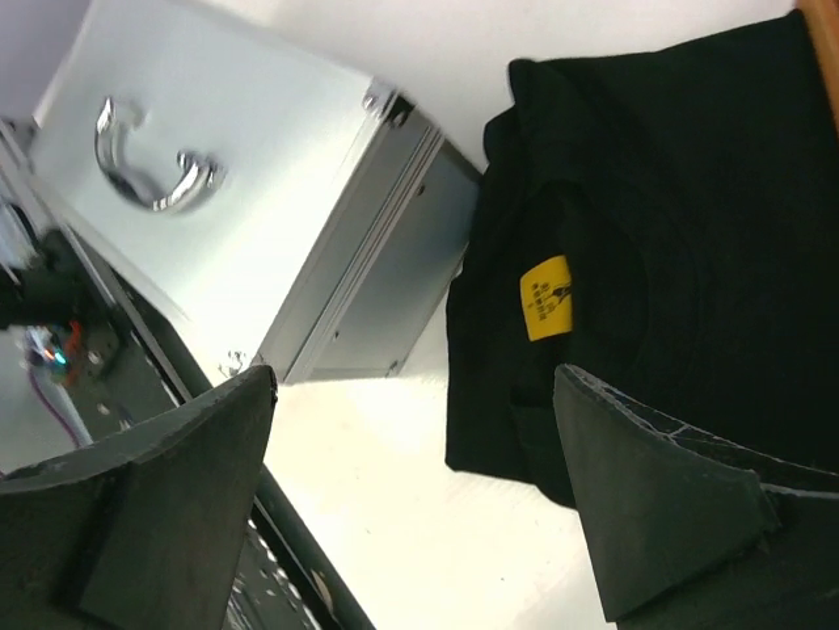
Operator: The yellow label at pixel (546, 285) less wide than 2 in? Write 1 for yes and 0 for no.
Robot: 1
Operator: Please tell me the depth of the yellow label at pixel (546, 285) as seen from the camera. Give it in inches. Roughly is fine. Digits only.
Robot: 12
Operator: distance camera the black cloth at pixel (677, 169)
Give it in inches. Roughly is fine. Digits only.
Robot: 11
